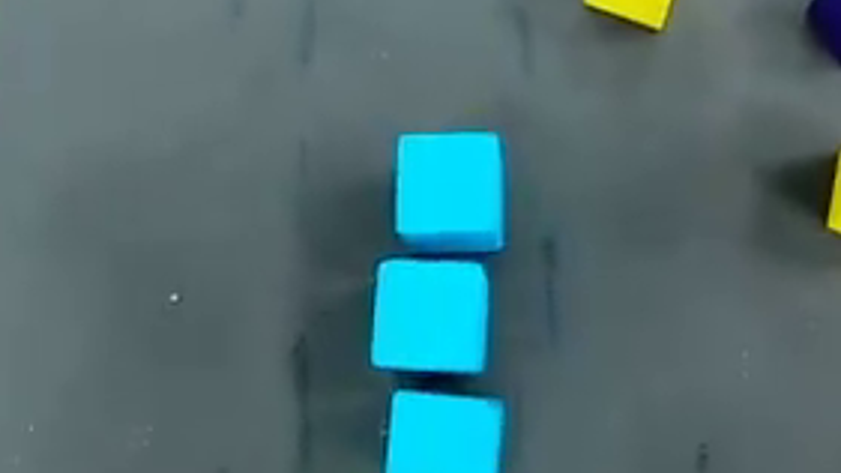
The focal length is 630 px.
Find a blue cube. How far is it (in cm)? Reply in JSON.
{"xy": [447, 202], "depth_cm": 18.0}
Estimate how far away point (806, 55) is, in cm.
19.6
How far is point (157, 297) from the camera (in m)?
0.224
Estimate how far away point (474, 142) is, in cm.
18.1
